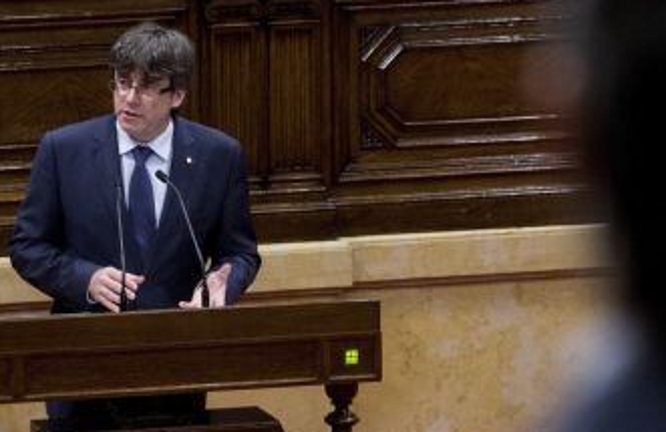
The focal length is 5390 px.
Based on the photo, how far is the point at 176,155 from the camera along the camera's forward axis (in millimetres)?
11860

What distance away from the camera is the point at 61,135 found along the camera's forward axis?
11829 mm

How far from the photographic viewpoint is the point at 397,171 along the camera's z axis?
44.4 feet

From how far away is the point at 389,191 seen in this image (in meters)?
13.5

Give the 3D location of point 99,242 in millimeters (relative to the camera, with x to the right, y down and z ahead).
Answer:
(-512, 57, 11803)

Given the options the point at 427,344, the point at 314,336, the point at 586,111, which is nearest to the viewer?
the point at 586,111

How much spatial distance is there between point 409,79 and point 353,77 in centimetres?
15

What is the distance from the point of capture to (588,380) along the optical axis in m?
2.13

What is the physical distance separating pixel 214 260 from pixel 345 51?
5.15ft

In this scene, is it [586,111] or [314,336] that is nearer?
[586,111]

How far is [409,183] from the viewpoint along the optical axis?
44.4 feet

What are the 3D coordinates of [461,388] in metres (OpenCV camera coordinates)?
(0.32, 0.43, 13.44)

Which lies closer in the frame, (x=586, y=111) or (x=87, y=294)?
(x=586, y=111)

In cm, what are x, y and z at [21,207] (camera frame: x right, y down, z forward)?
(-68, -2, 1181)

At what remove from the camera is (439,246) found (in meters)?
13.3

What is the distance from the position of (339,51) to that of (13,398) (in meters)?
2.61

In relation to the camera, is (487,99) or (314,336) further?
(487,99)

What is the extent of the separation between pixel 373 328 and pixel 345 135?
2169 mm

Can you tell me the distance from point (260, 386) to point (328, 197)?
7.37 ft

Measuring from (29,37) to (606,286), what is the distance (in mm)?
10913

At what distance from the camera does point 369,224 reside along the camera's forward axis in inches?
528

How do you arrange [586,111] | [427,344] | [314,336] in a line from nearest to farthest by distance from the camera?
[586,111] < [314,336] < [427,344]

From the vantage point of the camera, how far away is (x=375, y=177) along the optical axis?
13480 mm
